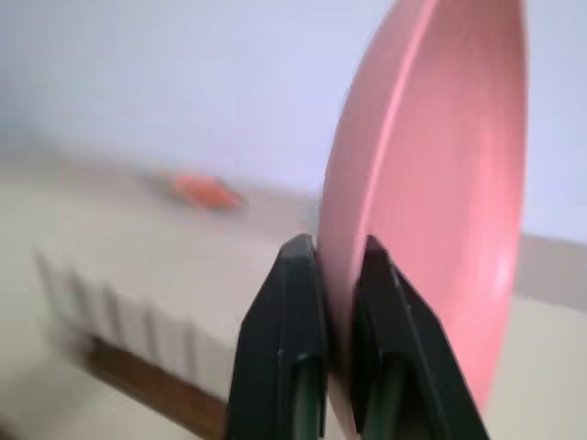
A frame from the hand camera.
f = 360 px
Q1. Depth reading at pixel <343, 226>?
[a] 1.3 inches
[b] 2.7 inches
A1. b

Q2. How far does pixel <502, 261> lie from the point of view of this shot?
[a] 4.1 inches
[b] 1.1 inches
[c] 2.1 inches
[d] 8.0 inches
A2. d

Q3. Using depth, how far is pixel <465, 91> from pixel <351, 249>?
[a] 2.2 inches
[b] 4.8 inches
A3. b

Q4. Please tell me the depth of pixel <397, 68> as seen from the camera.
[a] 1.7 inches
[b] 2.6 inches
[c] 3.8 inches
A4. b

